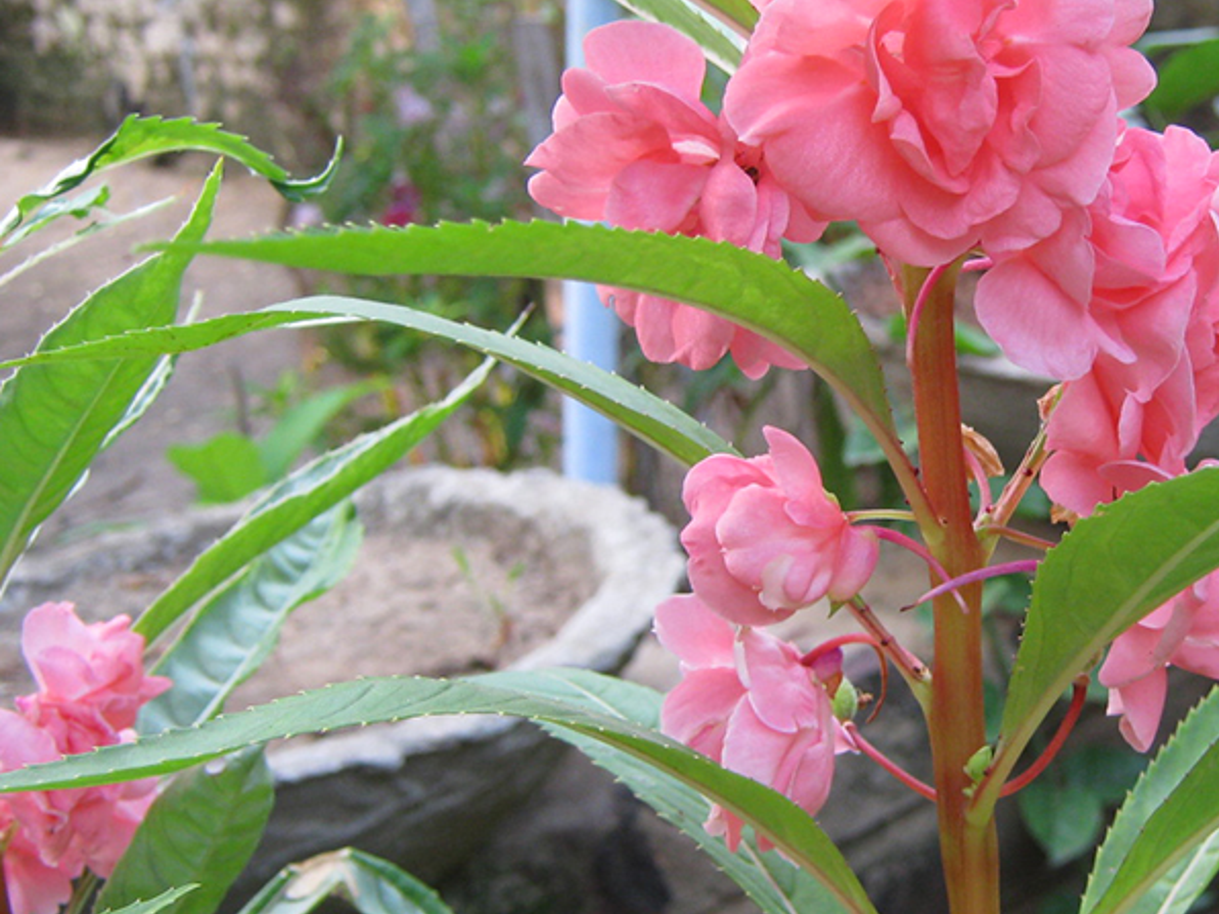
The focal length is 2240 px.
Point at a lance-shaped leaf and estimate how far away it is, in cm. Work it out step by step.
Location: (612, 264)
Edges: (207, 246), (864, 338)
Apparent size = √((864 − 207)² + (338 − 246)²) = 663 px
Actual size ≈ 7.3 cm
Distance from the camera = focal length × actual size ÷ apparent size = 2240 × 7.3 ÷ 663 = 24.7 cm
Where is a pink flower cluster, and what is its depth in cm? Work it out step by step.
Location: (749, 589)
Edges: (737, 843), (770, 426)
Apparent size = √((770 − 737)² + (843 − 426)²) = 418 px
Actual size ≈ 5.2 cm
Distance from the camera = focal length × actual size ÷ apparent size = 2240 × 5.2 ÷ 418 = 27.9 cm
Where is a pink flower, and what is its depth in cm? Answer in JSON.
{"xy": [945, 62], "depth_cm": 24.9}
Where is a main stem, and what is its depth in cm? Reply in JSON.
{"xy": [954, 606], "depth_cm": 29.0}
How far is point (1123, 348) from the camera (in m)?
0.262
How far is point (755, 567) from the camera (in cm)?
27.2
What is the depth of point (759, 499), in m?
0.275
